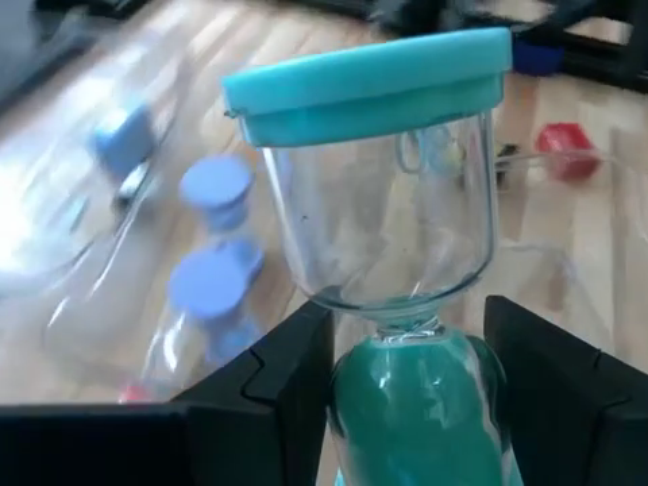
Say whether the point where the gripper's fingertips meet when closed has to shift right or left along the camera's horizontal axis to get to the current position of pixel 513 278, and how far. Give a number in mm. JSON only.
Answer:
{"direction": "right", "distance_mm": 149}

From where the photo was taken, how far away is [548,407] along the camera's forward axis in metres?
0.070

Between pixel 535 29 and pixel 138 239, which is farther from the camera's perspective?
pixel 535 29

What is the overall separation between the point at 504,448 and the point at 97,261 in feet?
1.259

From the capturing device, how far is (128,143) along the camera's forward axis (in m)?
0.421

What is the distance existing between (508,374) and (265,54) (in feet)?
1.881

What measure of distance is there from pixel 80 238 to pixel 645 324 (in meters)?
0.499

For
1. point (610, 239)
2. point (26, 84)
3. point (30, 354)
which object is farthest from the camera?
point (26, 84)

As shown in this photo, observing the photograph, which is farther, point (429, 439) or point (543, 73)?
point (543, 73)

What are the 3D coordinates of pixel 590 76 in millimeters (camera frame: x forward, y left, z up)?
(551, -358, 224)

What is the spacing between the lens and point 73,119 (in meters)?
0.500

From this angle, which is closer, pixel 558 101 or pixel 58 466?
pixel 58 466

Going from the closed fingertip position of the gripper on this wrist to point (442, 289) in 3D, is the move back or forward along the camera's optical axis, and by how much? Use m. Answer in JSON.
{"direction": "back", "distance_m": 0.023}

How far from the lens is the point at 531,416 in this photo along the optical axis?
0.250ft

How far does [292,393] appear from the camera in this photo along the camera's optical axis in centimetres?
6.9

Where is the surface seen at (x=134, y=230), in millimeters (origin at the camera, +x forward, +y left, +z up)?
(412, 170, 12)

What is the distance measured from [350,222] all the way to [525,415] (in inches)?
1.94

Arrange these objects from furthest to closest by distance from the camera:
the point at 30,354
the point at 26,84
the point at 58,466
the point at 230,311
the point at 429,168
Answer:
the point at 26,84
the point at 30,354
the point at 230,311
the point at 429,168
the point at 58,466

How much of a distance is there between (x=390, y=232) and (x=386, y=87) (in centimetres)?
2.6

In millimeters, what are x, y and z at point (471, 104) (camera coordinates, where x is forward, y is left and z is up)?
(70, -24, 23)

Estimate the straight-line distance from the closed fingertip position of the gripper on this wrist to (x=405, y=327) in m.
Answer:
0.021

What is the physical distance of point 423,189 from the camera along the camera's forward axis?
0.250ft

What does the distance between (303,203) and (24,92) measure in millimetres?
564

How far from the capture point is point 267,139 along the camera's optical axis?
0.252 feet

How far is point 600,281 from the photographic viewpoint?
1.219 ft

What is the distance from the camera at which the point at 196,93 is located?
20.81 inches

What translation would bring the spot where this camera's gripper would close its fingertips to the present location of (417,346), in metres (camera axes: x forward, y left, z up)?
(-0.024, 0.003, 0.000)
